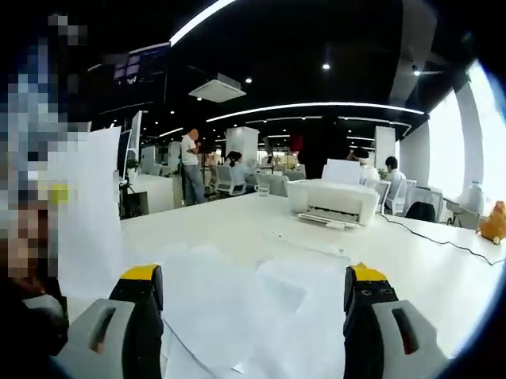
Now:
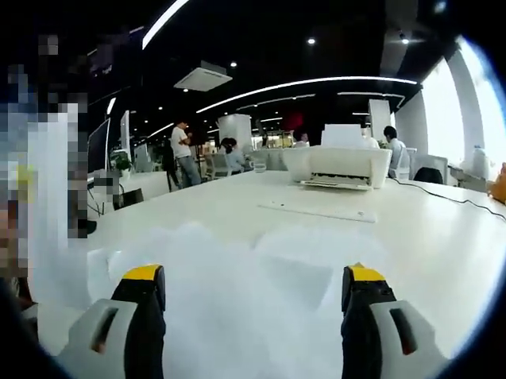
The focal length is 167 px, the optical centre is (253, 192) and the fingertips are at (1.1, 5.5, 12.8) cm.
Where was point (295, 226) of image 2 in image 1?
[289, 258]
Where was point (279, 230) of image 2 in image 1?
[275, 258]
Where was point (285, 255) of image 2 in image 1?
[280, 282]
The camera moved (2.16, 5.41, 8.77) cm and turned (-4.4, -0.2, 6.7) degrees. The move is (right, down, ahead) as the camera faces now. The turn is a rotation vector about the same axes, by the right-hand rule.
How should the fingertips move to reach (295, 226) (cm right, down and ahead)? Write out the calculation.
Same point in image 1: (289, 258)
Lens distortion: too large to triangulate
Estimated depth ~ 30.5 cm
Right of the camera ~ 7.9 cm
Down from the camera ~ 6.5 cm
Offset = (right, down, depth) - fingertips = (7.9, 6.5, 30.5) - (1.1, 5.5, 12.8) = (6.8, 1.0, 17.7) cm
If I closed now, would that point be between the fingertips? no
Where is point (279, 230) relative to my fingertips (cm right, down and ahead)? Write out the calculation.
Same point in image 1: (275, 258)
Lens distortion: too large to triangulate
Estimated depth ~ 30.0 cm
Right of the camera = (x - centre x) * depth / focal length = (279 - 253) * 30.0 / 167 = 4.7 cm
Down from the camera = (y - centre y) * depth / focal length = (230 - 192) * 30.0 / 167 = 6.8 cm
Offset = (right, down, depth) - fingertips = (4.7, 6.8, 30.0) - (1.1, 5.5, 12.8) = (3.6, 1.3, 17.2) cm
If I closed now, would that point be between the fingertips? no
